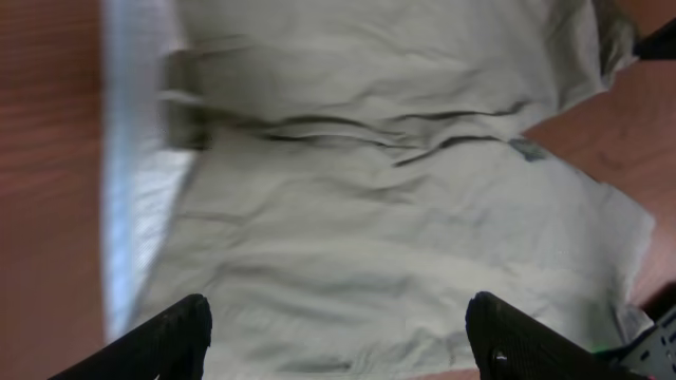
Query: In the photo, does the cloth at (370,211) appear to the left of the hand? Write 1 for yes and 0 for no.
Result: 0
Query: How far is it, along the gripper's heading, from the fingertips to the cloth? Report lengths in centimetres.
Result: Around 21.4 cm
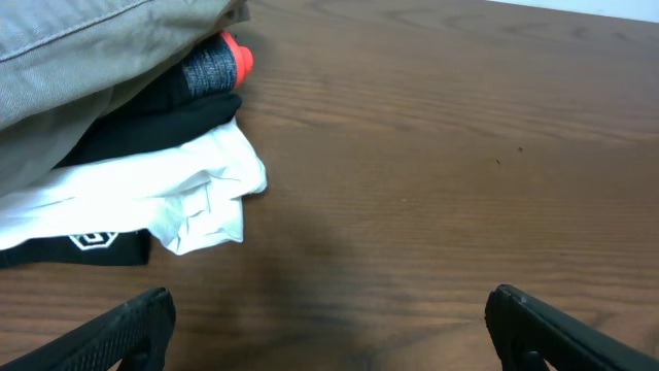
Query: In the photo, does the white garment at (196,191) appear to the left of the hand? Write 1 for yes and 0 for no.
Result: 1
Query: How far is it, along the gripper's heading, from the fingertips to the shorts at (83,41)? Report lengths in centimetres.
Result: Around 7.1 cm
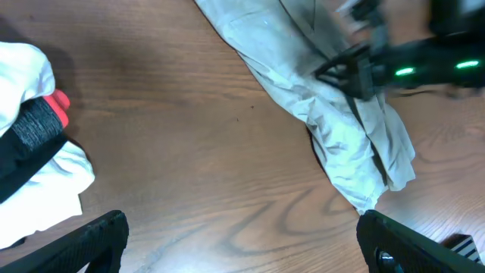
Query: In the photo, does the shorts at (341,129) appear to the left of the hand? Write 1 for yes and 0 for no.
Result: 0
Query: How far is it, along the gripper's heading, from the fingertips to the shorts at (341,129)? Report lengths in centimetres.
Result: Around 34.3 cm
